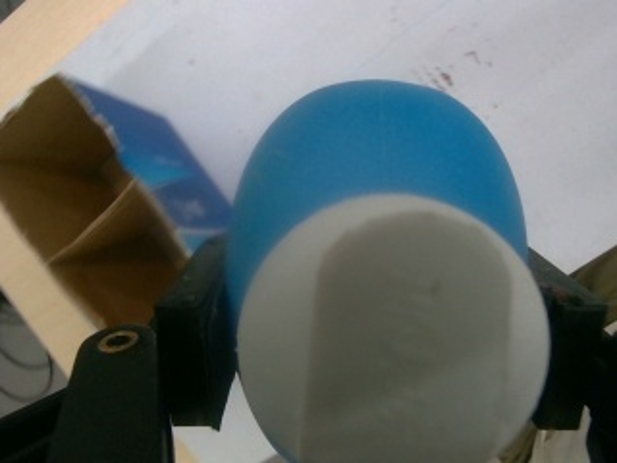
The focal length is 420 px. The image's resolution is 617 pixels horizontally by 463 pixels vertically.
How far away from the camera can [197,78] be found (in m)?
0.455

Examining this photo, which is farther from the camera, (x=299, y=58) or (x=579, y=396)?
(x=299, y=58)

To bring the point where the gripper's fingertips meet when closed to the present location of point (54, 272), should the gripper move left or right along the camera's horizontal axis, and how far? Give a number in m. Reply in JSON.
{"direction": "left", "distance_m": 0.203}

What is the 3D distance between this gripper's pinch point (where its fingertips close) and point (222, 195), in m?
0.363

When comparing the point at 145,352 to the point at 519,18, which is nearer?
the point at 145,352

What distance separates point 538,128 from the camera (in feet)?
1.371

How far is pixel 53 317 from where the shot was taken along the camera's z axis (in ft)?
1.744

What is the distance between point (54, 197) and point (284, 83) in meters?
0.247

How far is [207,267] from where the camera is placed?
0.085 meters

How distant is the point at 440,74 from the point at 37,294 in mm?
542

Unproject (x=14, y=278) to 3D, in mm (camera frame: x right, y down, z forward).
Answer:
(-370, 60, 533)

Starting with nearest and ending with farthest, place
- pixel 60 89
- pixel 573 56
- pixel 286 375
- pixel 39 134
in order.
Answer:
pixel 286 375 → pixel 60 89 → pixel 39 134 → pixel 573 56

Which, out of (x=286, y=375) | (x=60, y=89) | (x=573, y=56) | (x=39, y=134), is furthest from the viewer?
(x=573, y=56)

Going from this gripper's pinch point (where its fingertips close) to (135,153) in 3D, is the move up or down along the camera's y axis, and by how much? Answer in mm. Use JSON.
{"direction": "up", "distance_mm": 68}

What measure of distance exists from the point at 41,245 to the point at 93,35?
0.269 metres

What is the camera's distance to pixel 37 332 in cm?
53.8

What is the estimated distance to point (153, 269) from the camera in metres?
0.438

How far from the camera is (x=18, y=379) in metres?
1.342

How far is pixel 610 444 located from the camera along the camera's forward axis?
0.213 feet

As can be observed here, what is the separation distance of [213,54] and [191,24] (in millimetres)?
40

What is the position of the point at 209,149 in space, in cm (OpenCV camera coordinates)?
(-10.9, -9.0, 46.3)

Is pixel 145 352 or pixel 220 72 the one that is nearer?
pixel 145 352

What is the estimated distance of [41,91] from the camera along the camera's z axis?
0.314 m

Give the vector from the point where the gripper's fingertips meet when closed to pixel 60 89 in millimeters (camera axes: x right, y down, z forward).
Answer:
(-203, -117, 212)

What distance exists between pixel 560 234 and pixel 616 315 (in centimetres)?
21.1

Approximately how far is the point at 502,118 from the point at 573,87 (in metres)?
0.074

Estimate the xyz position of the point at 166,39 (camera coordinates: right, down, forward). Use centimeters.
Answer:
(-15.3, -20.7, 45.4)
